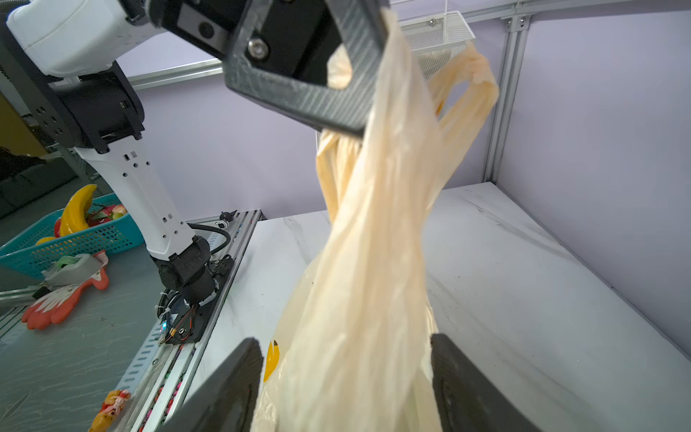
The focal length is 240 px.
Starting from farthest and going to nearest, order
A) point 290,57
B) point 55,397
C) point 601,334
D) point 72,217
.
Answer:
point 72,217
point 55,397
point 601,334
point 290,57

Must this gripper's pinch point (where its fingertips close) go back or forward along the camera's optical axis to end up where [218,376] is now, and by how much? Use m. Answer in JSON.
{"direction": "back", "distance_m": 0.021}

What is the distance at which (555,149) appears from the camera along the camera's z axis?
502 millimetres

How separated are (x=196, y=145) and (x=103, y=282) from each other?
399 mm

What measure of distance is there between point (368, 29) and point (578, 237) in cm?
62.1

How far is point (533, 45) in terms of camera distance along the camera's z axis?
521 millimetres

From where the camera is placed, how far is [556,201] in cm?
51.3

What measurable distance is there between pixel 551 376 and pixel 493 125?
0.554 metres

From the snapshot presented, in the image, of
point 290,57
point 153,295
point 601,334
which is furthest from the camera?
point 153,295

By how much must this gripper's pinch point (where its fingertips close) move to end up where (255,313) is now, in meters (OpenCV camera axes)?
(-0.169, 0.144, 0.388)

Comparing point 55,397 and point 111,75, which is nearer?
point 111,75

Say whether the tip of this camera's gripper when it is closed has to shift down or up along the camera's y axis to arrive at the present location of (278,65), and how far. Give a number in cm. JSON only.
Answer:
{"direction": "up", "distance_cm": 10.5}

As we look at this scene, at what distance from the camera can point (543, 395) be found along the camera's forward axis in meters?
0.310

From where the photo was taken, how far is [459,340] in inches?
14.91

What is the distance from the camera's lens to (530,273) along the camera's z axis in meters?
0.449

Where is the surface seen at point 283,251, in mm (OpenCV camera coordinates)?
(-146, 101, 616)

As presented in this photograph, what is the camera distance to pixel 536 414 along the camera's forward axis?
0.296m

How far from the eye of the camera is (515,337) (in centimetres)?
36.9

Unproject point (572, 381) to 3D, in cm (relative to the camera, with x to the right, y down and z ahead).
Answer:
(30.1, 21.1, 31.5)

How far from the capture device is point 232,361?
80 millimetres

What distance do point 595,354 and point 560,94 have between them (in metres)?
0.430

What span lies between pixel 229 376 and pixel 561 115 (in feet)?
2.157

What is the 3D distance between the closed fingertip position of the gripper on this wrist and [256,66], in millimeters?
107

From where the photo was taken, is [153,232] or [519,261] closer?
[153,232]

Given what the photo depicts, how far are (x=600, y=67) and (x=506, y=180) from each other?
0.320 m

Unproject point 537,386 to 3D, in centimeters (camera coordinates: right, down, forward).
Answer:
(25.8, 21.8, 31.8)

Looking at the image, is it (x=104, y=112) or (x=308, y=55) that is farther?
(x=104, y=112)
